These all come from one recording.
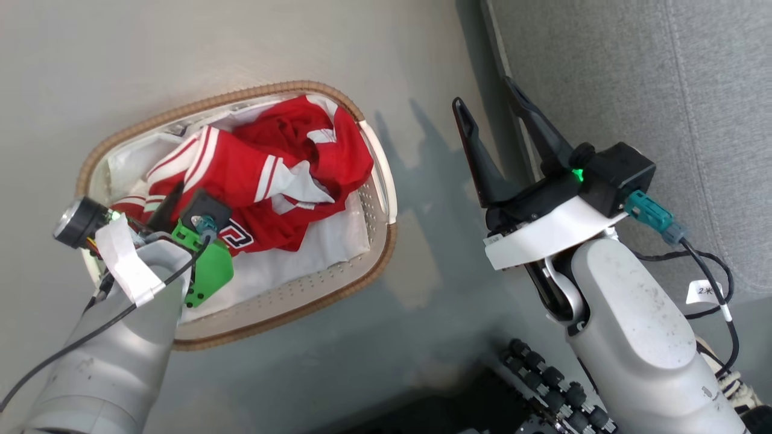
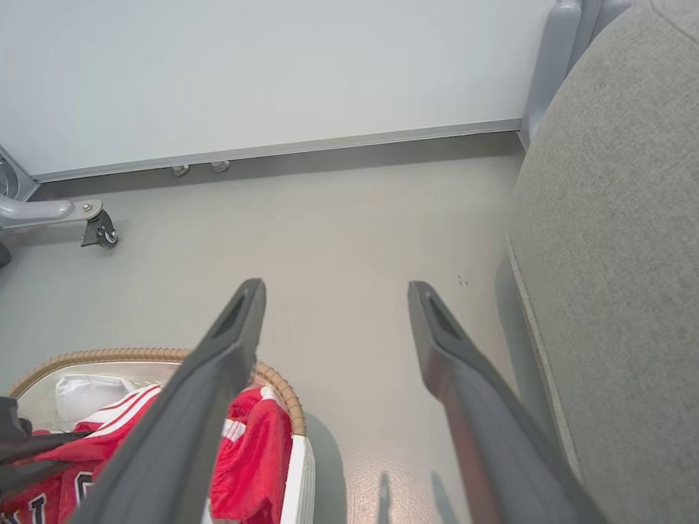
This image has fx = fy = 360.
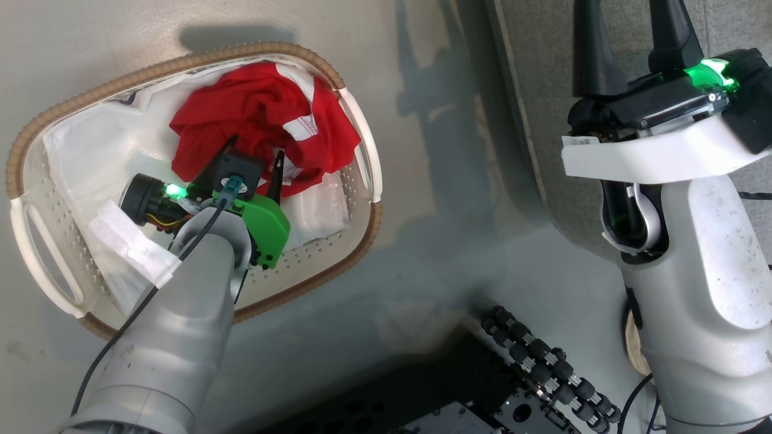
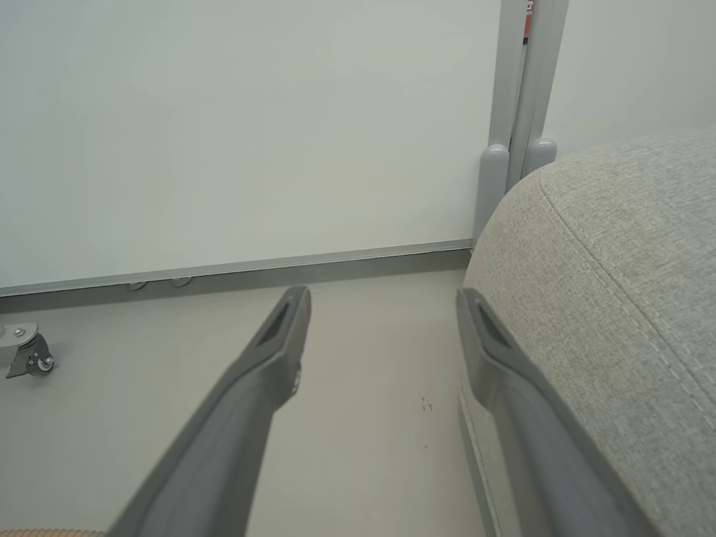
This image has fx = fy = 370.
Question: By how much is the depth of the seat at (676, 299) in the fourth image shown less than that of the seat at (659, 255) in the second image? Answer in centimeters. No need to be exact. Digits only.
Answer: 3

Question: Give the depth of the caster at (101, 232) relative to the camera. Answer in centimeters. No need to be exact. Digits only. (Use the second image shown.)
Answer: 57

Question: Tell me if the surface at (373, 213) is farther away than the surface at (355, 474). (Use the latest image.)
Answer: Yes.

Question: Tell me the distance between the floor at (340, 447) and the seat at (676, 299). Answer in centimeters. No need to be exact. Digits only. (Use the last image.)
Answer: 39

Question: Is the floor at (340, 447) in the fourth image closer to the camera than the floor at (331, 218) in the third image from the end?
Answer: Yes.

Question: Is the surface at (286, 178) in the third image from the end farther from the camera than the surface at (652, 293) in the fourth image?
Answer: Yes.

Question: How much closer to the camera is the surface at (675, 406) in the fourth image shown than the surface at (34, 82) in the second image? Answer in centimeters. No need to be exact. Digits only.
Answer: 38

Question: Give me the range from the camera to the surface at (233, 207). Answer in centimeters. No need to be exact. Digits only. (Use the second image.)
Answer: 63

